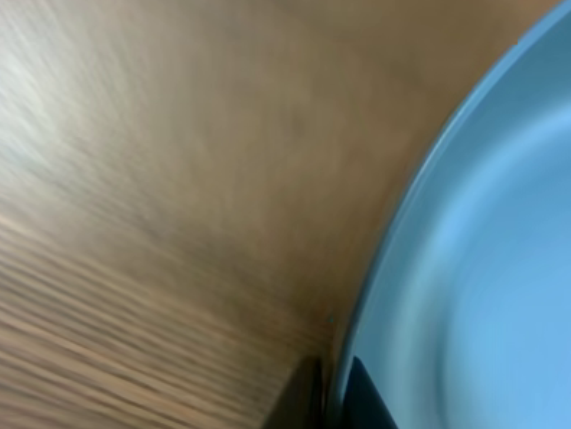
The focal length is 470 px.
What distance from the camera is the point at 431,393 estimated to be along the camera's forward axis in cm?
11.7

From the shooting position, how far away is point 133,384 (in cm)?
13.4

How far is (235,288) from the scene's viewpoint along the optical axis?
0.458ft

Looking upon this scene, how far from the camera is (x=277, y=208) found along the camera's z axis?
0.142 metres

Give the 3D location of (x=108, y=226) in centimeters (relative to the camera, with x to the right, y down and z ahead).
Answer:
(-4.7, 0.3, 13.2)

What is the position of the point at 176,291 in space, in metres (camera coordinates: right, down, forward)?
(-0.030, 0.022, 0.136)

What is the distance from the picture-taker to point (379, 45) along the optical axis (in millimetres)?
148

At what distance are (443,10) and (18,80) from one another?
0.422 feet

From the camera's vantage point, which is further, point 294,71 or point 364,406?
point 294,71

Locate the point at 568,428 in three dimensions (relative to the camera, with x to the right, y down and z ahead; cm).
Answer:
(8.4, 6.3, 13.0)

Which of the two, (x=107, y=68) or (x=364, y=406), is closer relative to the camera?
(x=364, y=406)

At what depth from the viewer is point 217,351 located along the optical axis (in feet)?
0.455

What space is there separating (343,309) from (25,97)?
0.106m

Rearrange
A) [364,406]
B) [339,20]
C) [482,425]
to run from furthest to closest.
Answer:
1. [339,20]
2. [482,425]
3. [364,406]

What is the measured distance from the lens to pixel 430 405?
118 mm

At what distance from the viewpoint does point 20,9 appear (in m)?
0.125

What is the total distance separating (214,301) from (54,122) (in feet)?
0.209

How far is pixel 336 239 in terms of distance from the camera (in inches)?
5.75

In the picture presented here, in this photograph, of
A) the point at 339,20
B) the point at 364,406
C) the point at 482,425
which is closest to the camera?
the point at 364,406

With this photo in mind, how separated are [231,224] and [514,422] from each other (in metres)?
0.098

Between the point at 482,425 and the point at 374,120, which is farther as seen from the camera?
the point at 374,120

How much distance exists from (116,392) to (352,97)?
0.109 m

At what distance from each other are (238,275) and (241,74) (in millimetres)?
58
